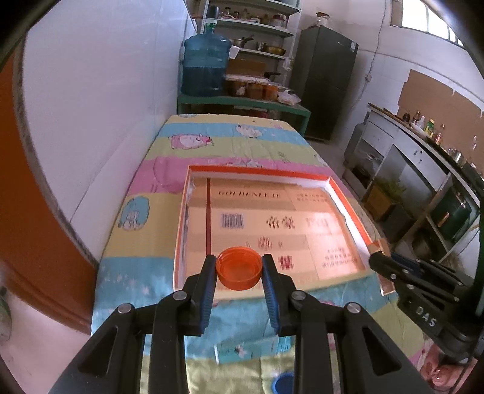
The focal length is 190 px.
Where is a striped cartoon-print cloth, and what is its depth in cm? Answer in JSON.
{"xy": [211, 142], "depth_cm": 46.8}
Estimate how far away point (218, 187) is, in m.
0.330
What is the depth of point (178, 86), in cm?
79.8
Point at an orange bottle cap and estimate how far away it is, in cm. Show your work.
Pixel: (239, 268)
Endpoints: (239, 246), (239, 291)
Size in the image = 291 - 246 = 45 px
True size ≈ 3.0 cm
Depth = focal length * true size / size in the image = 190 * 3.0 / 45 = 12.7 cm
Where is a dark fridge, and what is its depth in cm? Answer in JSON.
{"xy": [326, 82], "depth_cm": 154.1}
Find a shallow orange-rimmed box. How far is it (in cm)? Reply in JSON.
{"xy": [263, 171], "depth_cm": 34.8}
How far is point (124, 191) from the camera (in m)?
0.301
